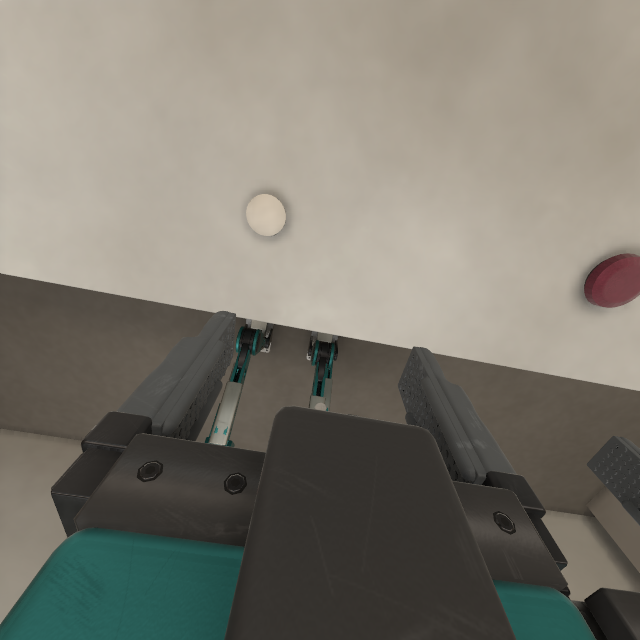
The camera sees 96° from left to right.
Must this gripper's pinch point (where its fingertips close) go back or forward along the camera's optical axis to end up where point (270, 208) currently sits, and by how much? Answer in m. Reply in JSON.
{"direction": "forward", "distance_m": 0.138}

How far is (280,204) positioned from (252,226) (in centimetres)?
3.8

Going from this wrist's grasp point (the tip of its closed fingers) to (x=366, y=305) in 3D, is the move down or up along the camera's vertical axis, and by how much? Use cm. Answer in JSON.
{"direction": "up", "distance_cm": 3.5}

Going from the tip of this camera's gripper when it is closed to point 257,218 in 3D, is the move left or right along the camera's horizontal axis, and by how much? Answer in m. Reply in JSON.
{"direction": "left", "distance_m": 0.067}

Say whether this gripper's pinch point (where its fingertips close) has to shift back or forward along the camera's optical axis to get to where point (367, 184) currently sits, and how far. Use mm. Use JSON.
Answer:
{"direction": "forward", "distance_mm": 137}

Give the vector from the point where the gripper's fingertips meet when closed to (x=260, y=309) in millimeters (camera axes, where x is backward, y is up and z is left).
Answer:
(-203, 30, 76)

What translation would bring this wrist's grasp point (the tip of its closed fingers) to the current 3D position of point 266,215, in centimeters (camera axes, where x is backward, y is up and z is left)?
(-14.1, 12.6, 5.7)

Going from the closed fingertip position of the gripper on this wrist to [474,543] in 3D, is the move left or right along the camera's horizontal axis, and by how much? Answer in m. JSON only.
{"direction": "right", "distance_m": 0.020}

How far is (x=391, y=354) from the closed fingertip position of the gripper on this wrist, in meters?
1.170

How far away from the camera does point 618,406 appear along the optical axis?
1.380 metres

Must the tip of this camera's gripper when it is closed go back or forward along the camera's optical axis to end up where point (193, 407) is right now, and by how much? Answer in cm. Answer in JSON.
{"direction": "back", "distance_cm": 5.1}

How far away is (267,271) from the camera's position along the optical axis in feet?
1.109

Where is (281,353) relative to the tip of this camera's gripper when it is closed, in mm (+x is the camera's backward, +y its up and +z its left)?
(-1128, -134, 174)

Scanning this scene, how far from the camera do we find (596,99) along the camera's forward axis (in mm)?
259

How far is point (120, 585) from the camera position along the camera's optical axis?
43 millimetres

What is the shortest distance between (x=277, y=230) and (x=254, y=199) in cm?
3.8

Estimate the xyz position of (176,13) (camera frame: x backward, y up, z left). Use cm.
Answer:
(-23.9, 25.7, 12.0)

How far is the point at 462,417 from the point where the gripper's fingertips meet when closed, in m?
0.075

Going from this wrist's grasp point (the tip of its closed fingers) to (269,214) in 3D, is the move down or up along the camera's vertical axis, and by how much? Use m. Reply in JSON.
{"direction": "up", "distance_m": 0.127}

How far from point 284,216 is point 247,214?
0.039 meters
